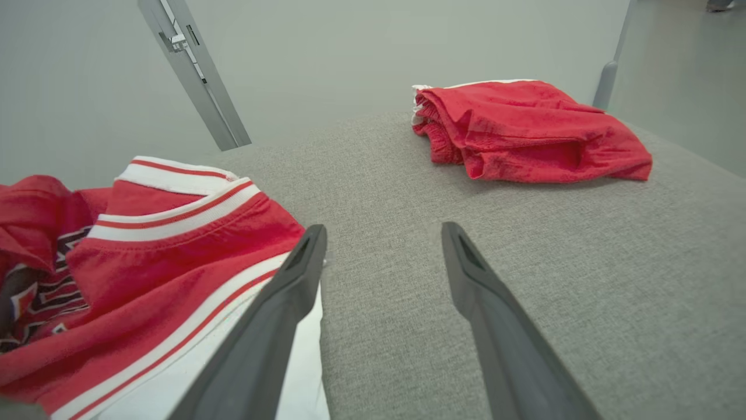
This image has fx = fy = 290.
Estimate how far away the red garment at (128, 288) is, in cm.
16.9
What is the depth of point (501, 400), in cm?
6.1
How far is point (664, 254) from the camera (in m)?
0.166
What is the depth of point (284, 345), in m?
0.071
